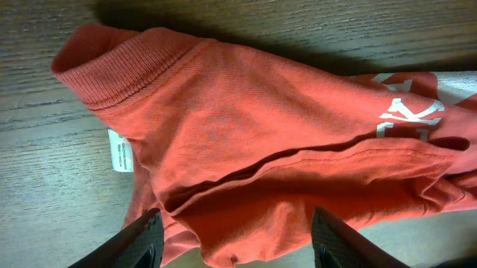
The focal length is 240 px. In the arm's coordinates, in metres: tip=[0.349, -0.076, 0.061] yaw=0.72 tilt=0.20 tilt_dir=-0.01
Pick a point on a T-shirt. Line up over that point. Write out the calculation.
T-shirt: pixel (269, 138)
Spot straight below the gripper: (224, 141)
Gap right in the picture ≈ 0.028 m
Gap up in the picture ≈ -0.003 m
Picture right, in the arm's axes = (cos(yaw), sin(yaw)) = (cos(0.72), sin(0.72)) = (0.752, 0.659)
Picture up, in the arm's axes = (-sin(yaw), cos(yaw)) = (-0.659, 0.752)
Move = gap right × picture right + gap up × picture up = 0.028 × (0.752, 0.659) + (-0.003) × (-0.659, 0.752) = (0.023, 0.016) m
New position = tip + move = (0.349, -0.076) + (0.023, 0.016) = (0.372, -0.060) m
Distance to move = √(0.023² + 0.016²) = 0.028 m
Lined up before the move (within 0.02 m)? 0.028 ≥ 0.02, so no
